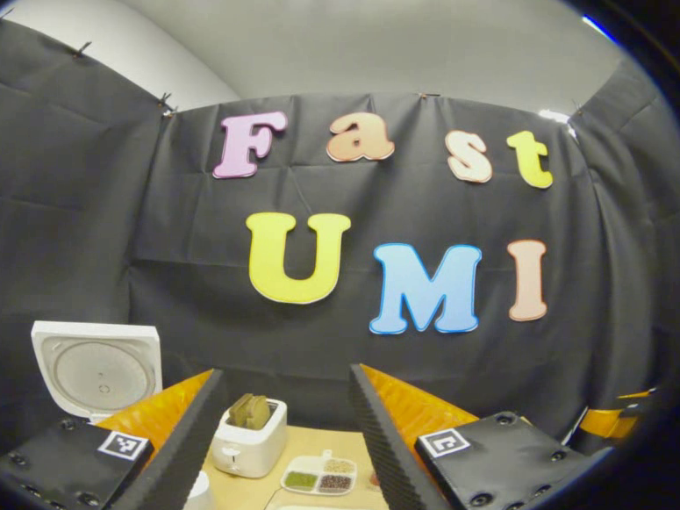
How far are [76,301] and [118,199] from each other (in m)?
0.488

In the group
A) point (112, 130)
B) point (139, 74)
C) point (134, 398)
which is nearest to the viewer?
point (134, 398)

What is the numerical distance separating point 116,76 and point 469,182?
1535 millimetres

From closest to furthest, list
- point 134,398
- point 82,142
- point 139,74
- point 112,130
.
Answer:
point 134,398
point 82,142
point 112,130
point 139,74

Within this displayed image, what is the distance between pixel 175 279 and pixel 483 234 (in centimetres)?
112.3

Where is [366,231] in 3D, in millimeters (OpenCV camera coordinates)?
(88, -87, 912)

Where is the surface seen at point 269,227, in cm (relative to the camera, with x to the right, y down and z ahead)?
(-23.6, -10.5, 92.1)

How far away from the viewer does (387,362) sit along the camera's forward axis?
32.99 inches

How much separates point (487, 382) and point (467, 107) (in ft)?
3.938

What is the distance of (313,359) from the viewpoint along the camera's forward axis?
0.857m

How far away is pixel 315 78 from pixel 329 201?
6.657 ft

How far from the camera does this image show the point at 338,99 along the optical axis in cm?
99.0

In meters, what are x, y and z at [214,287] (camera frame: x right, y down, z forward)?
(-0.432, 0.132, 0.896)

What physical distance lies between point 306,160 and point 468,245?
663mm

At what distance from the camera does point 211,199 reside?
0.947 metres

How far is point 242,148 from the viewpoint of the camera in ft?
3.209

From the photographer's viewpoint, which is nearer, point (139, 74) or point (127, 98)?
point (127, 98)

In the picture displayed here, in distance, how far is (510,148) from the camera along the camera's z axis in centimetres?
92.2

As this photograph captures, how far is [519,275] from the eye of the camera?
0.837m

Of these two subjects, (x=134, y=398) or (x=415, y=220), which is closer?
(x=134, y=398)

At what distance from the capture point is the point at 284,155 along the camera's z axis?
0.966 metres

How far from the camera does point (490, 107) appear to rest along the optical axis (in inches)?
37.43
